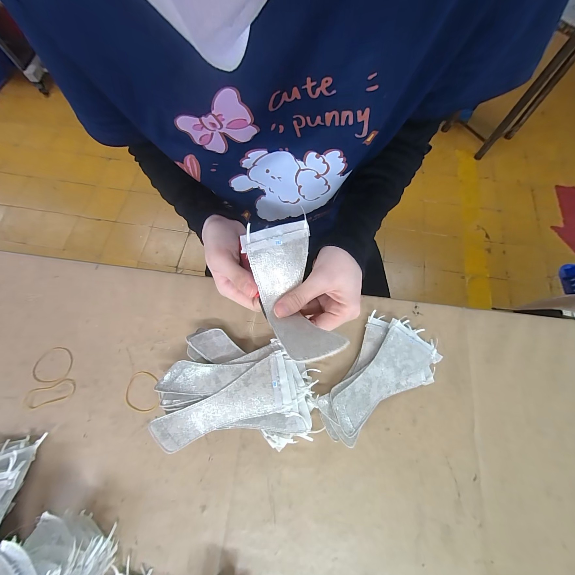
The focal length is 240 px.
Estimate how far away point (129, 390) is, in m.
0.318
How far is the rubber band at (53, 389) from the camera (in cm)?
32.2
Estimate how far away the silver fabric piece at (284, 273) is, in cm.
22.1
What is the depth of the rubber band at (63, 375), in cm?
33.2
